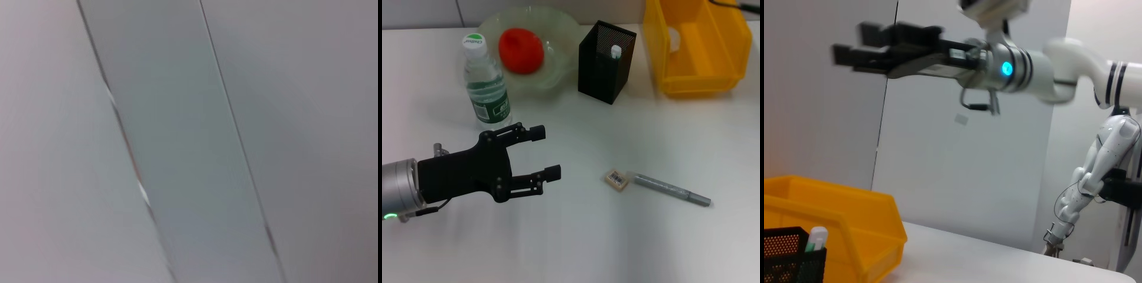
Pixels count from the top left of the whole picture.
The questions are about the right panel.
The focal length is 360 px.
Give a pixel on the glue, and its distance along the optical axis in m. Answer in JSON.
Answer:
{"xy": [818, 239], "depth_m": 0.321}

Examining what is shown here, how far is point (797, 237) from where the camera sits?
382 millimetres

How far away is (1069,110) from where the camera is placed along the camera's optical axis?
2.419 metres

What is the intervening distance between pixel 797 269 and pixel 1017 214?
1.903ft

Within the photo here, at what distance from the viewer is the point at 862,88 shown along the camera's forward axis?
2.535 ft

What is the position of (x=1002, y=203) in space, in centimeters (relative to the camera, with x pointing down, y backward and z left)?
(13.9, -82.1, -12.2)

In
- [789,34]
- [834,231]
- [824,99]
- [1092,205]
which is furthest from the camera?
[1092,205]

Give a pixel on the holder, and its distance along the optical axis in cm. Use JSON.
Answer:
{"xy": [790, 256], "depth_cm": 30.7}

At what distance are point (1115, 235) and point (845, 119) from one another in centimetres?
168.7

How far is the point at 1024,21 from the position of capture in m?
0.801

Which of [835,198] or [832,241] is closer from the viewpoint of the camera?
[832,241]

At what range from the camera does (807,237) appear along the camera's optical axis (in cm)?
37.0

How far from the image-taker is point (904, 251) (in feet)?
2.173

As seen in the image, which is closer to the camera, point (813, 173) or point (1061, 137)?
point (813, 173)

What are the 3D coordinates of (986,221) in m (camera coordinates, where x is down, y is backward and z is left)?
(0.181, -0.827, -0.085)

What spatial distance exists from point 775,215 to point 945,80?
1.641 ft

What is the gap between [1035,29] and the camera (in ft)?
2.617

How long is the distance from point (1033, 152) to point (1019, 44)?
0.243 m

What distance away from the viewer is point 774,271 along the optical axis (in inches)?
11.76
